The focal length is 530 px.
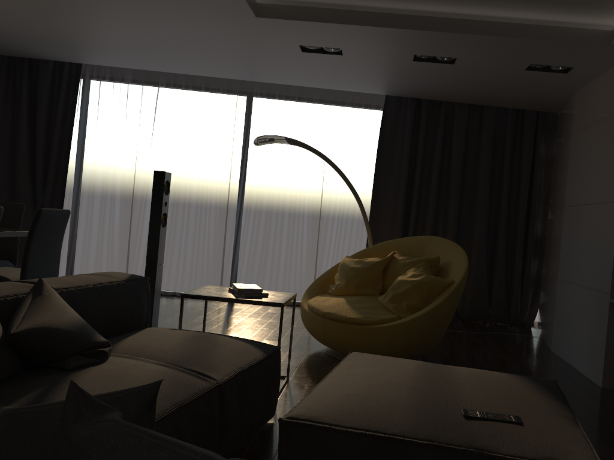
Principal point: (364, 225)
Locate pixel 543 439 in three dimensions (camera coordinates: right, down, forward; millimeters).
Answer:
(588, 710, 1740)

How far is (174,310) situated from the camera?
5371 millimetres

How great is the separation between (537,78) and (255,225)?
349 cm

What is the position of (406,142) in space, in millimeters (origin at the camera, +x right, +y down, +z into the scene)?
(473, -925, 5949)

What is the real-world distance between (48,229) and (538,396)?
134 inches

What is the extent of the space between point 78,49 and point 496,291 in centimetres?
510

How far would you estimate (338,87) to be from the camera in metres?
5.71

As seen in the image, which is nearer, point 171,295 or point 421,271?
point 421,271

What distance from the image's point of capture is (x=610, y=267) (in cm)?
397

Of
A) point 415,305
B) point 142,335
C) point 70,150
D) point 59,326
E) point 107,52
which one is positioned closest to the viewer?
point 59,326

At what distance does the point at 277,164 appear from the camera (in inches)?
247

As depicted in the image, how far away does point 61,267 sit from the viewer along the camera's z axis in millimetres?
6103

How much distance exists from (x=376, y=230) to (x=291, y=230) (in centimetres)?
105

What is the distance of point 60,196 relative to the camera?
6010 mm

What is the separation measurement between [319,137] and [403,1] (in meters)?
2.69

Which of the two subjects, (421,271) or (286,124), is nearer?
(421,271)

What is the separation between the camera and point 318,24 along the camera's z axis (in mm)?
3916

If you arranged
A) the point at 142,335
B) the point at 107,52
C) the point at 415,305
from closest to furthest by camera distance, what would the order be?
the point at 142,335 → the point at 415,305 → the point at 107,52

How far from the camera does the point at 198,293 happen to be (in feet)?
10.2

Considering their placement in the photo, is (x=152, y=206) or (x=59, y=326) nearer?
(x=59, y=326)

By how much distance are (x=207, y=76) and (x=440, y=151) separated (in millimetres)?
2859

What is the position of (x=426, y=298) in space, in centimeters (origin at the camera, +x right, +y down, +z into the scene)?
(45, 54, 389)

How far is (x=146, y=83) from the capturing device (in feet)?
20.2
